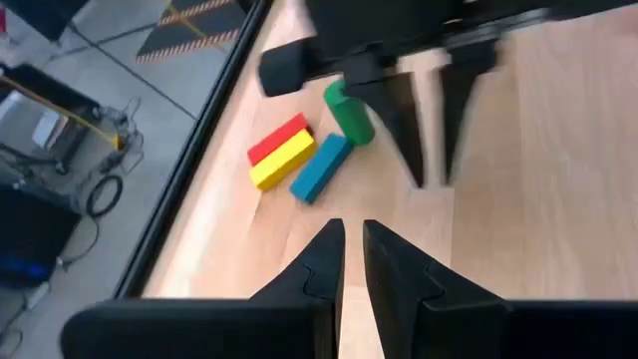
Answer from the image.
How long would a straight line from the surface at [34, 164] to the surface at [266, 253] be? Answer: 296.2 cm.
How long would a straight line from the surface at [131, 121] to the surface at [483, 27] be? Answer: 271.9 cm.
How long would a straight line from the surface at [442, 281] to the surface at [212, 277] be? Answer: 29.0 cm.
